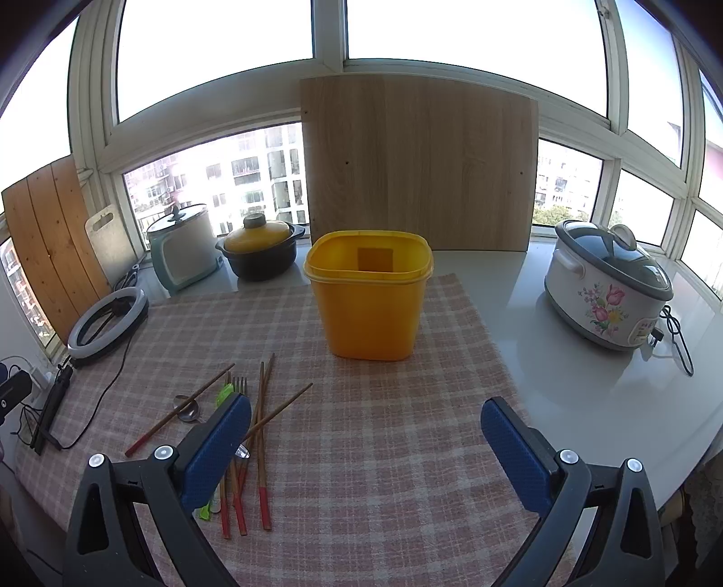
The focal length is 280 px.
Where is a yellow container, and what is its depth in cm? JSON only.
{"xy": [367, 278], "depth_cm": 27.8}
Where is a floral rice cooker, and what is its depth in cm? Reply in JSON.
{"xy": [601, 298], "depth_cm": 31.2}
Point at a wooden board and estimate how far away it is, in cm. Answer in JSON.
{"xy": [438, 160], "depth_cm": 51.8}
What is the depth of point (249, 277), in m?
0.540
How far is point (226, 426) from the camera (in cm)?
8.5
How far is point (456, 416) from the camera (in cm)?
29.7
